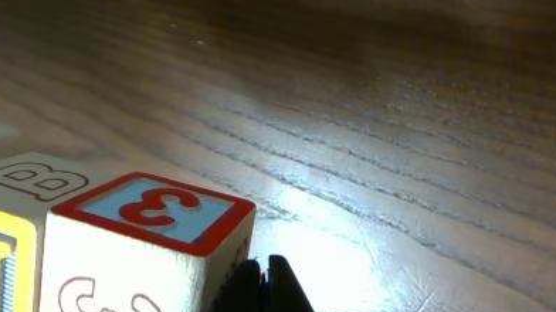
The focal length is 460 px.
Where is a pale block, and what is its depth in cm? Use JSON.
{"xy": [148, 238], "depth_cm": 7.8}
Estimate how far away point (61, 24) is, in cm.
20.8
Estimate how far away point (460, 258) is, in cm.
15.2
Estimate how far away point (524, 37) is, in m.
0.135
